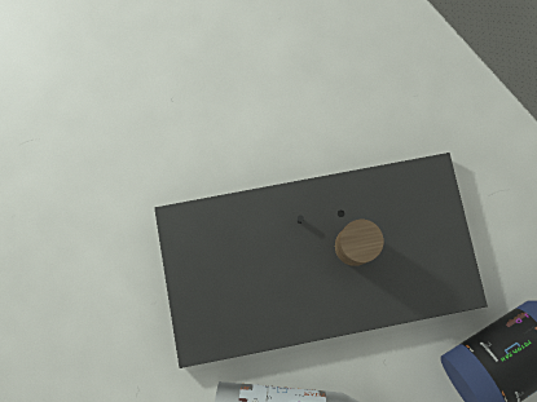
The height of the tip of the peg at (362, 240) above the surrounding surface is 4.1cm.
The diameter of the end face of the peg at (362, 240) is 2.8cm.
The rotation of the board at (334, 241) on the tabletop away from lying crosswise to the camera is 11°.
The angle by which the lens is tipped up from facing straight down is 9°.
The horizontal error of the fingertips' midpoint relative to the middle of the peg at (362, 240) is 8.6cm.
